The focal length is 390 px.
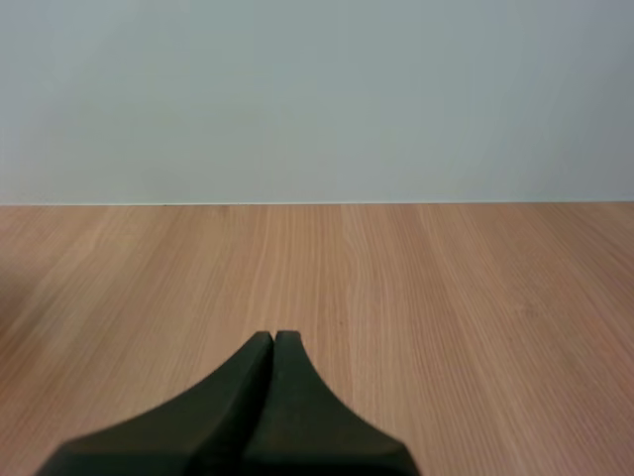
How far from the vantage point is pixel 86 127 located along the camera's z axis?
0.39 meters

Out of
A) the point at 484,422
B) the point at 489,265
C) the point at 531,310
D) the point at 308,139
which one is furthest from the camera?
the point at 308,139

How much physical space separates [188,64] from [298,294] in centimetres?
23.1

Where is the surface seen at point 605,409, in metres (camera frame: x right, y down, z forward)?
(0.173, 0.101, 0.230)

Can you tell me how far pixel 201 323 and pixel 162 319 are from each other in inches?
1.25

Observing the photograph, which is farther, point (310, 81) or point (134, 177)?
point (134, 177)

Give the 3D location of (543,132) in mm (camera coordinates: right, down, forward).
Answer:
(225, -110, 382)

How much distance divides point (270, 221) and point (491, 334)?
0.772ft

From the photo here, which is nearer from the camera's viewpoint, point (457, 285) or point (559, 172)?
point (457, 285)

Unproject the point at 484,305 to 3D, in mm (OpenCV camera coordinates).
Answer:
(131, 51, 302)

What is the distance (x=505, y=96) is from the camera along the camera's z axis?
14.24 inches

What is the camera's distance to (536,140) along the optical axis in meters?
0.39

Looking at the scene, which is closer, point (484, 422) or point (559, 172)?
point (484, 422)

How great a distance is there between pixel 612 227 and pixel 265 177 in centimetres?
36.1

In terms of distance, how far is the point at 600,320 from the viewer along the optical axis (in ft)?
0.94

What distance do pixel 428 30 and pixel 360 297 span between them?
9.29 inches

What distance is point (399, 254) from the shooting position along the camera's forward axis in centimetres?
35.8

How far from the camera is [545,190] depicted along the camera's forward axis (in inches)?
16.59

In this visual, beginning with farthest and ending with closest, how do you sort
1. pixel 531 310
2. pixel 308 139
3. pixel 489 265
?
pixel 308 139
pixel 489 265
pixel 531 310

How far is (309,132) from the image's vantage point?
1.263ft

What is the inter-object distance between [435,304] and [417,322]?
0.086 ft

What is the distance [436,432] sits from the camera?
22.0 cm

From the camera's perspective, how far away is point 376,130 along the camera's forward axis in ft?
1.26
